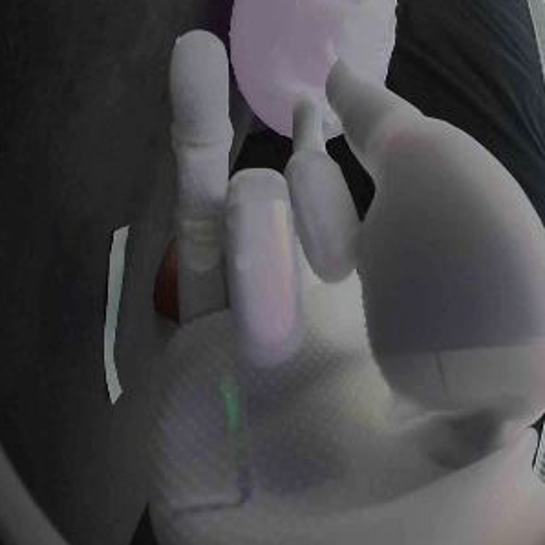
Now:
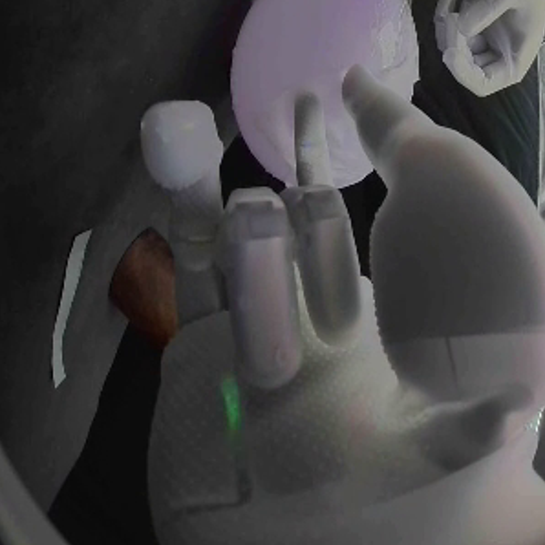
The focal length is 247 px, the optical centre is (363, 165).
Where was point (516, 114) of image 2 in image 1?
[513, 44]
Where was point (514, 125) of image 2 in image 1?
[513, 54]
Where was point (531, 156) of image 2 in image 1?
[536, 82]
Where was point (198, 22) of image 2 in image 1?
[195, 12]
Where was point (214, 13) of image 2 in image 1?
[207, 3]
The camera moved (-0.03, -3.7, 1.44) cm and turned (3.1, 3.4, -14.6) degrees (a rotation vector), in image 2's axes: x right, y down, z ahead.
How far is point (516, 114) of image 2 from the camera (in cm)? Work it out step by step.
Match in image 1: (513, 44)
Lens distortion: too large to triangulate
Depth by eye ~ 160.4 cm
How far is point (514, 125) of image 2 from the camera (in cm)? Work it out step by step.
Match in image 1: (513, 54)
Lens distortion: too large to triangulate
Depth by eye ~ 154.5 cm
